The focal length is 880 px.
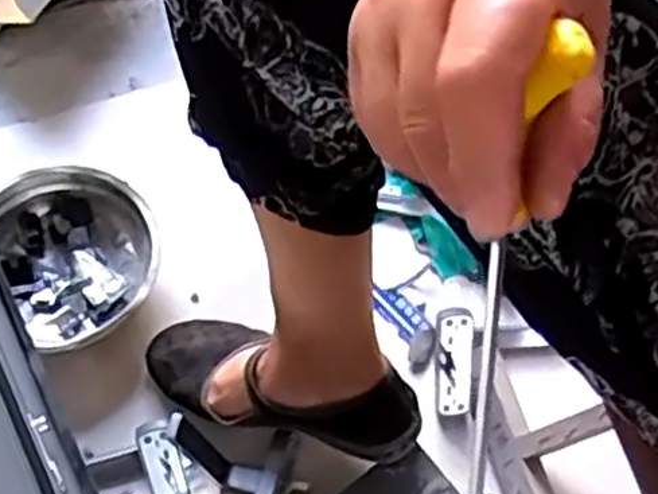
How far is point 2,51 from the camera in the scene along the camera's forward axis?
0.949 m

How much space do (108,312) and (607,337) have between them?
0.494 metres

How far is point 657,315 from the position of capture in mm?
452

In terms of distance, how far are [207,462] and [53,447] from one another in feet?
0.724

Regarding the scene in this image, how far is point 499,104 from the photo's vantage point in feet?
0.755

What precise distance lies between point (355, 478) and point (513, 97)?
559mm

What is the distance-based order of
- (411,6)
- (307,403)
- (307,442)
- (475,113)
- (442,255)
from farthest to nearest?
1. (442,255)
2. (307,442)
3. (307,403)
4. (411,6)
5. (475,113)

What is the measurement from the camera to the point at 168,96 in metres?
0.958

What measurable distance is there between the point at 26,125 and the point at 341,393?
1.561ft

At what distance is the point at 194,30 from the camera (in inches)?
19.22

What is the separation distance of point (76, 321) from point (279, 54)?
430 millimetres

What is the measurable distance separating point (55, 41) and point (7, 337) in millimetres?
493

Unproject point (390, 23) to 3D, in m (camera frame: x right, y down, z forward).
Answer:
(0.018, -0.066, 0.262)

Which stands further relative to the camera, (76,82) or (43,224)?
(76,82)

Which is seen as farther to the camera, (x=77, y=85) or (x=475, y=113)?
(x=77, y=85)

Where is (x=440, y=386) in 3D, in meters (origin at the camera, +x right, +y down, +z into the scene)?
(0.101, 0.127, 0.793)

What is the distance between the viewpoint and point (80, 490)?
0.546 m

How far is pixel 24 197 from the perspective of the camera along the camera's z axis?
2.758 ft

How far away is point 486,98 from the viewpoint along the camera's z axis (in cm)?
22.9

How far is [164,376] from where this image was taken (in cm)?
77.5

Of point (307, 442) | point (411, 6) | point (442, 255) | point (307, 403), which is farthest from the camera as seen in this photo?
point (442, 255)

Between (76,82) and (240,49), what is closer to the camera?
(240,49)

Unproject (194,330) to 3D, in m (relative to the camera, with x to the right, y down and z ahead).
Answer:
(-0.122, 0.076, 0.791)
